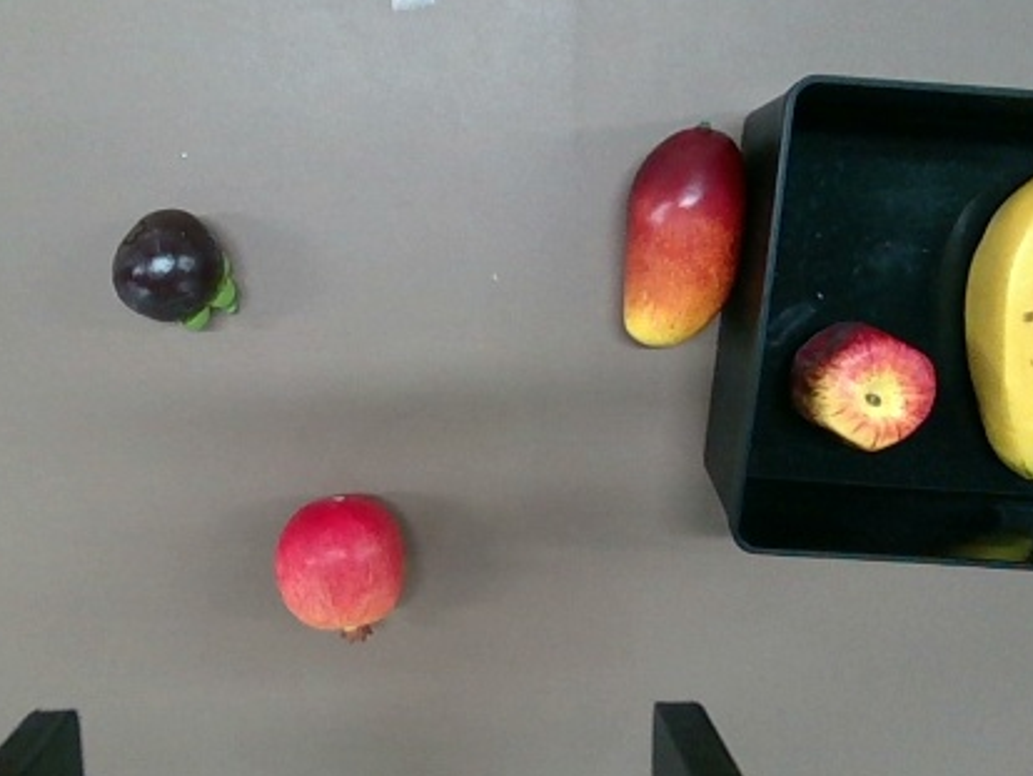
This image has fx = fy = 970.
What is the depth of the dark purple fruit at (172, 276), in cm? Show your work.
Physical size ≈ 6.8 cm
Endpoints: (140, 222), (201, 326)
Apparent size = √((201 - 140)² + (326 - 222)²) = 121 px
Distance = focal length × physical size / apparent size = 970 × 6.8 / 121 = 54.5 cm
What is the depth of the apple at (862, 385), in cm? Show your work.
Physical size ≈ 7.5 cm
Endpoints: (797, 352), (926, 417)
Apparent size = √((926 - 797)² + (417 - 352)²) = 144 px
Distance = focal length × physical size / apparent size = 970 × 7.5 / 144 = 50.5 cm
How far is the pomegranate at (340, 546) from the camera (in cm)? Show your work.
Physical size ≈ 7.8 cm
Endpoints: (340, 495), (340, 632)
Apparent size = 632 - 495 = 137 px
Distance = focal length × physical size / apparent size = 970 × 7.8 / 137 = 55.2 cm
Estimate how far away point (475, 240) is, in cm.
56.8
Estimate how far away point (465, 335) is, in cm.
57.9
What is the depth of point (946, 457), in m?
0.592
